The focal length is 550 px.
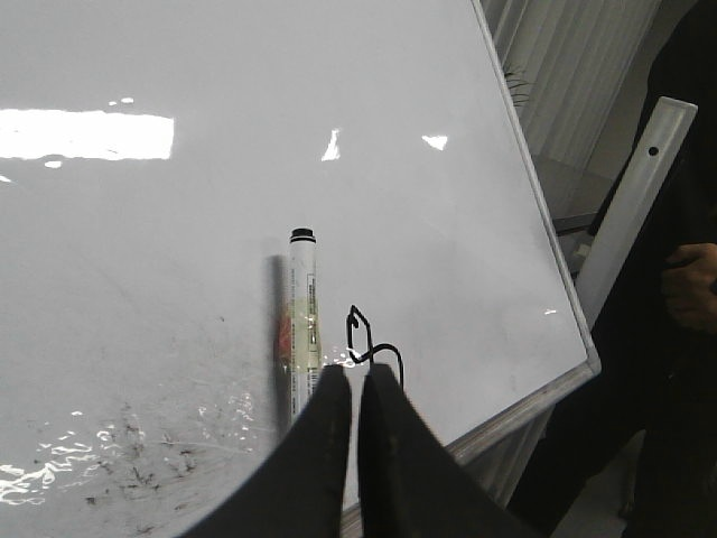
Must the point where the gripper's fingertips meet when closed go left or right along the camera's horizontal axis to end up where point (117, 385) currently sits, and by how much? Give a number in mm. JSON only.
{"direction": "left", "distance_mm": 109}

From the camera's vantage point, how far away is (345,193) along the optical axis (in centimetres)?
39.6

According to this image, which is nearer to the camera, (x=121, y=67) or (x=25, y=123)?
(x=25, y=123)

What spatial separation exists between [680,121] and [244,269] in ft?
1.57

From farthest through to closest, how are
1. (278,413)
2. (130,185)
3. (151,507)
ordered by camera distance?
(278,413)
(130,185)
(151,507)

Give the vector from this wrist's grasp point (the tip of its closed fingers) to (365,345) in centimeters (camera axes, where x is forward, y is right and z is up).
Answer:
(25.5, 0.5, -3.4)

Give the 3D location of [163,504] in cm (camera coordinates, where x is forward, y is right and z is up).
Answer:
(25.1, -8.8, -11.6)

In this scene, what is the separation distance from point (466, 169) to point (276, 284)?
27.0cm

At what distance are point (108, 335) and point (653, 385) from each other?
3.202 feet

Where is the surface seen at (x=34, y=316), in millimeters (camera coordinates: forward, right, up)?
(234, -136, -29)

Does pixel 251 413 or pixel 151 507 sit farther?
pixel 251 413

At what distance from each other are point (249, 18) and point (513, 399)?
37.2 centimetres

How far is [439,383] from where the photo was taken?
41.8 centimetres

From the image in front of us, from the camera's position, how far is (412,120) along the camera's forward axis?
0.48 metres

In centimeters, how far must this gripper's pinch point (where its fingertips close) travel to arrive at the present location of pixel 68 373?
17.5

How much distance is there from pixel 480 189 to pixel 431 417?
23.6 centimetres

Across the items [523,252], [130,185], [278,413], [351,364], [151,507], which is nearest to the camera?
[151,507]

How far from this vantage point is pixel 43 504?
0.22m

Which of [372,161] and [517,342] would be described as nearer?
[372,161]

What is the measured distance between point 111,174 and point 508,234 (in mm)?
394

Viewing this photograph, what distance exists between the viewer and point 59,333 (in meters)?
0.24

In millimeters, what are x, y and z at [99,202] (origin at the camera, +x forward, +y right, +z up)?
(266, -124, 21)

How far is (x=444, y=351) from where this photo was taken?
43.3cm

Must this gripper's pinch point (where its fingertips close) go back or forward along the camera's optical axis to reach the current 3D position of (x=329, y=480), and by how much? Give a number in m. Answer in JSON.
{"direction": "back", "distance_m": 0.044}

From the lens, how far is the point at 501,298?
51.5cm

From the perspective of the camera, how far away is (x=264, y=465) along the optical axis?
7.6 centimetres

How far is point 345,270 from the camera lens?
0.38 meters
